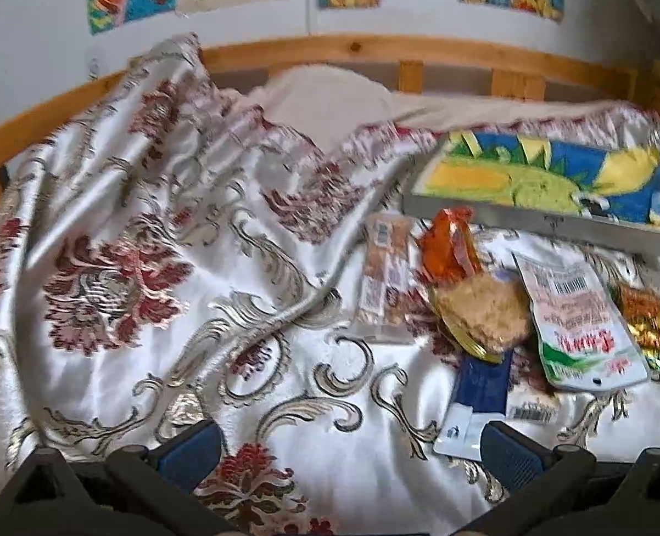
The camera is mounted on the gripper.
<question>What depth does the camera see pixel [492, 107] at?</question>
<answer>Looking through the camera, pixel [492, 107] is about 67.5 centimeters away.</answer>
<question>Find the distance between pixel [199, 15] and pixel [116, 377].</question>
<answer>The Euclidean distance from pixel [199, 15] to pixel [116, 377] measures 80.6 centimeters.</answer>
<question>Pixel [116, 377] is less than 10 centimeters from camera, true? Write 1 for yes and 0 for no.</question>
<answer>0</answer>
<question>Distance from camera to pixel [345, 225]: does it exceed 20 centimeters? Write 1 for yes and 0 for no.</question>
<answer>1</answer>
<question>I need to know if pixel [256, 280] is closer than 18 centimeters to the camera. Write 1 for yes and 0 for no.</question>
<answer>0</answer>
<question>How far off is pixel [45, 469] from whoever took this picture?</question>
<answer>The distance between the lens and pixel [45, 469] is 6.9 centimeters.</answer>
